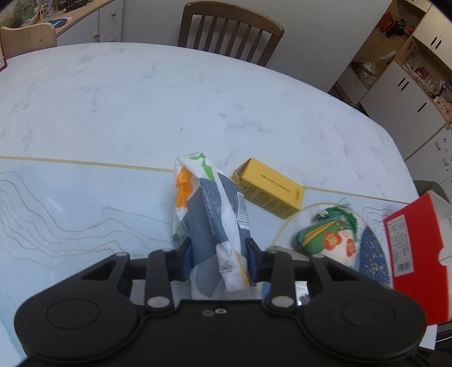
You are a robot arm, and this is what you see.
Would the yellow carton located at (265, 187) go between two walls 2 cm apart? Return a boolean.
Answer:
False
Along whichever side is longest, how long is the yellow carton located at (265, 187) in centimeters?
Answer:
It measures roughly 7.7 cm.
